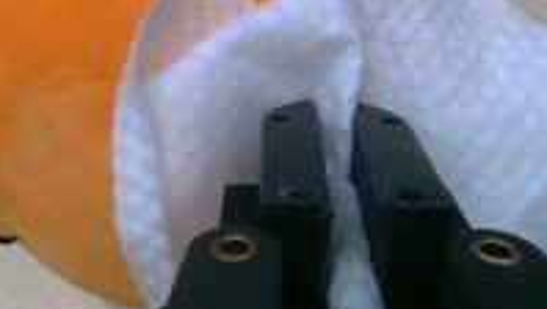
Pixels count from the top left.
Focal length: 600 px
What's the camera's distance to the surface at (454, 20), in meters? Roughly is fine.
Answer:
Looking through the camera, the surface at (454, 20) is about 0.12m away.
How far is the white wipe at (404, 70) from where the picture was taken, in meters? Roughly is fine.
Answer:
In camera coordinates, the white wipe at (404, 70) has a depth of 0.12m.
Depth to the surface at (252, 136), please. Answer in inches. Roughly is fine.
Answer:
The depth of the surface at (252, 136) is 4in.
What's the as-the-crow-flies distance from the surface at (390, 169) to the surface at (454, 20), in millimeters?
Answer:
The straight-line distance between the surface at (390, 169) and the surface at (454, 20) is 49mm.
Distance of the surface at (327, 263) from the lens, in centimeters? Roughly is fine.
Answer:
The camera sees the surface at (327, 263) at a depth of 8cm.
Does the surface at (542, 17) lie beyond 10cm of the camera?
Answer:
Yep
